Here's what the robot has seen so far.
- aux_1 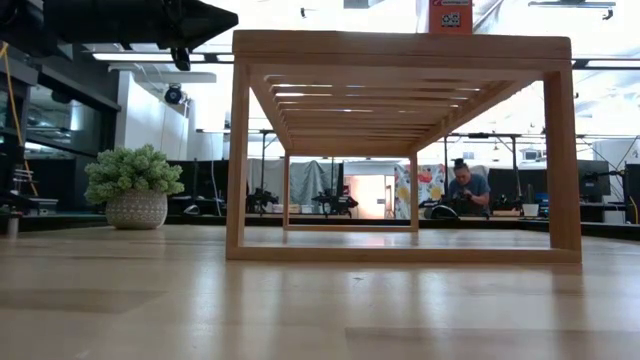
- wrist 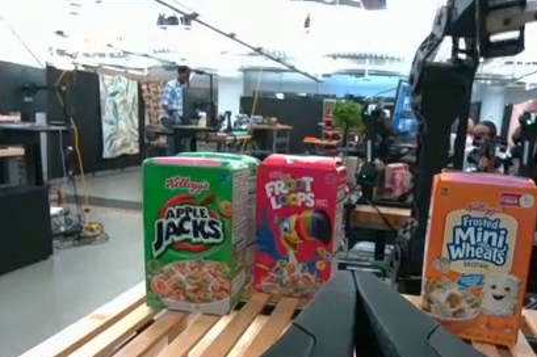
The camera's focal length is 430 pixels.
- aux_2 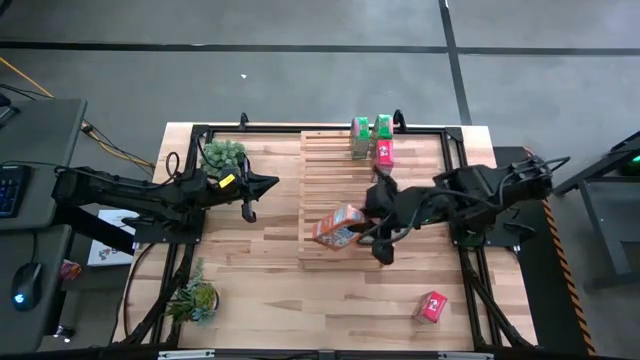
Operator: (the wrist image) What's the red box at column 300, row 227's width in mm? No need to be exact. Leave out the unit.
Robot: 74
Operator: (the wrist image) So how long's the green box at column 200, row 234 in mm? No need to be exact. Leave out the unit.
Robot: 126
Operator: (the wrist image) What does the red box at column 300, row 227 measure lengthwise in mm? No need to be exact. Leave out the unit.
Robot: 130
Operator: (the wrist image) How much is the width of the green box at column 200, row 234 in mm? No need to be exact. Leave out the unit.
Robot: 87
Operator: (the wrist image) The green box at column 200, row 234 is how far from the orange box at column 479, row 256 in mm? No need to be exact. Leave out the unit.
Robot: 213
